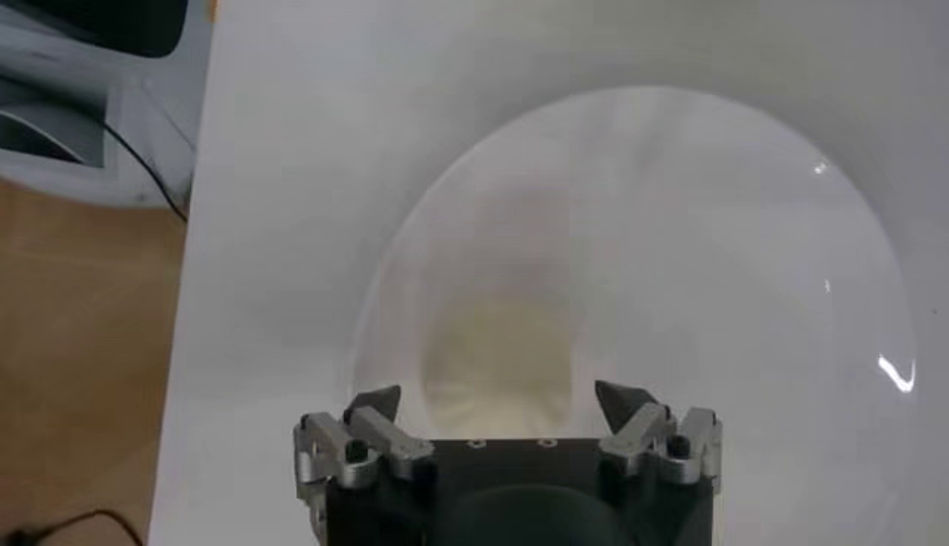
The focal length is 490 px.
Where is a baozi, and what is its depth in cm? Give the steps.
Position in the image: (497, 358)
Edges: (423, 366), (570, 366)
Apparent size = 570 - 423 = 147 px
Real size: about 7.9 cm
Depth = focal length * real size / apparent size = 490 * 7.9 / 147 = 26.3 cm
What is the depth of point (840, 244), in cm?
27.2
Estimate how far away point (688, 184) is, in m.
0.267
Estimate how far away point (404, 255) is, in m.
0.238
